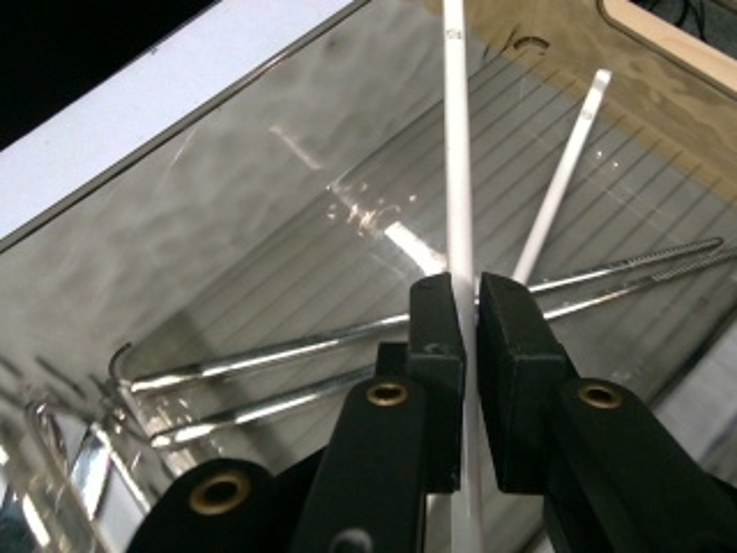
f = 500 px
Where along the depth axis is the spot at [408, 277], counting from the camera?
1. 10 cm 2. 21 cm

2.

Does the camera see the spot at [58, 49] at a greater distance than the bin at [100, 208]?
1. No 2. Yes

2.

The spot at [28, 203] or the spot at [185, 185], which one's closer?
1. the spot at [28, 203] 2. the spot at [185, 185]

2.

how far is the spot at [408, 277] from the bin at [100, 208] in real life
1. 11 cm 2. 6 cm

1.

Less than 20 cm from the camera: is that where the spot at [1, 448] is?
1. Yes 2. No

1.

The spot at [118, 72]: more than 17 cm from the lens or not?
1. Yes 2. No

1.

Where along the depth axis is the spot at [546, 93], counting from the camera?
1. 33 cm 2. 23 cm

2.

